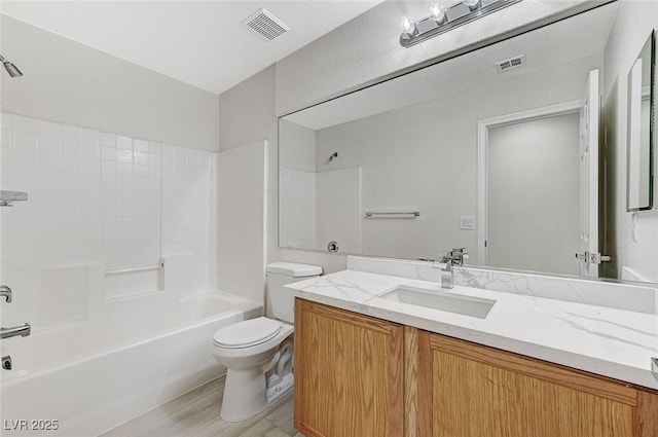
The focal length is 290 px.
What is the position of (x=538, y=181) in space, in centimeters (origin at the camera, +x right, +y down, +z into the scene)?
(95, -17, 131)

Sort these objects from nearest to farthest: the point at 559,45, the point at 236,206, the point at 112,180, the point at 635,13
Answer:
the point at 635,13, the point at 559,45, the point at 112,180, the point at 236,206

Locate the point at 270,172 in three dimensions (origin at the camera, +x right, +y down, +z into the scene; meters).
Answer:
(-0.50, -0.40, 2.50)

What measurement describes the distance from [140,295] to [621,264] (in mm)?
3051

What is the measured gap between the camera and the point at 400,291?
4.87 ft

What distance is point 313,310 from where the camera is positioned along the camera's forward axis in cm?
135

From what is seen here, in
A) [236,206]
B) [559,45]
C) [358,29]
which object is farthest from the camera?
[236,206]

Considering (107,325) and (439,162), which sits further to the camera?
(107,325)

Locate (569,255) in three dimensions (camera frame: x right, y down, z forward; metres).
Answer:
(1.03, 0.16, 1.24)

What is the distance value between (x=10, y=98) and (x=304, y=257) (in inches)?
85.4

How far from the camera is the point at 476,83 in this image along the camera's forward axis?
1475 mm

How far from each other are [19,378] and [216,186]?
197 cm

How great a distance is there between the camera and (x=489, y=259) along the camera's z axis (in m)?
1.41

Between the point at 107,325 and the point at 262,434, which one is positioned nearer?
the point at 262,434

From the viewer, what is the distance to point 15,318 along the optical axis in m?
1.84

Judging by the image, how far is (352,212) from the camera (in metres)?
1.99

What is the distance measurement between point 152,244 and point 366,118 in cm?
209

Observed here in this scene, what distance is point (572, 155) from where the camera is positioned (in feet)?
4.05

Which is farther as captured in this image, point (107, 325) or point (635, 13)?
point (107, 325)

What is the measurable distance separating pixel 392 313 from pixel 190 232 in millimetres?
2322

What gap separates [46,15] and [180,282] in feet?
6.85

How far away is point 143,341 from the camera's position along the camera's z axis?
1795mm

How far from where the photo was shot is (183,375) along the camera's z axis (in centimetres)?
198
